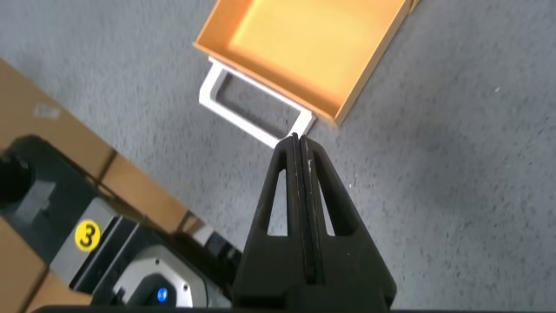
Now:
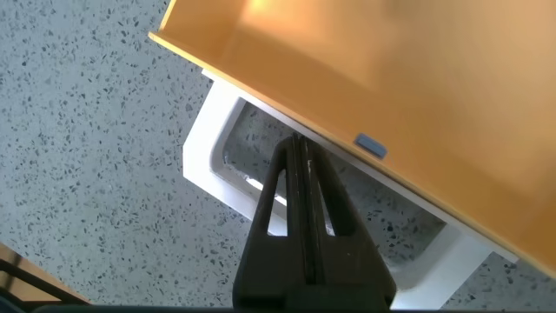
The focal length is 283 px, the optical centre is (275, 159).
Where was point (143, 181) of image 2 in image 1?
[180, 106]
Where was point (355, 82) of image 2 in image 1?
[271, 57]
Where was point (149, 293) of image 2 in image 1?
[173, 163]
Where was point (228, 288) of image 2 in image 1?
[212, 157]
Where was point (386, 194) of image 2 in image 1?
[285, 106]
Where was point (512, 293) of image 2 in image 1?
[339, 151]
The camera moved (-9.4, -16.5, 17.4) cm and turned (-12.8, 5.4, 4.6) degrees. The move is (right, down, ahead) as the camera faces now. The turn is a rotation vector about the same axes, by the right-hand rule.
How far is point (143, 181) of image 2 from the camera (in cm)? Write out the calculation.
Match in image 1: (180, 106)
Lens distortion: small
Without the rotation = (180, 106) rotated by (12.8, -5.4, -4.6) degrees = (134, 43)
Shift in y = 43 - 181 = -138 px
Pixels from centre = 43 - 159 = -116 px
Depth = (focal length · move down - pixels from centre · move ahead) / shift = (283 · (-16.5) - (-116) · 17.4) / (-138) = (-4669.5 - (-2018.4)) / (-138) = -2651.1 / (-138) = 19.2 cm
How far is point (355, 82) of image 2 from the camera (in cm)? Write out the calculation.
Match in image 1: (271, 57)
Lens distortion: small
Without the rotation = (271, 57) rotated by (12.8, -5.4, -4.6) degrees = (230, -21)
Shift in x = 230 - 355 = -125 px
Pixels from centre = 230 - 275 = -45 px
Depth = (focal length · move right - pixels from centre · move ahead) / shift = (283 · (-9.4) - (-45) · 17.4) / (-125) = (-2660.2 - (-783)) / (-125) = -1877.2 / (-125) = 15.0 cm
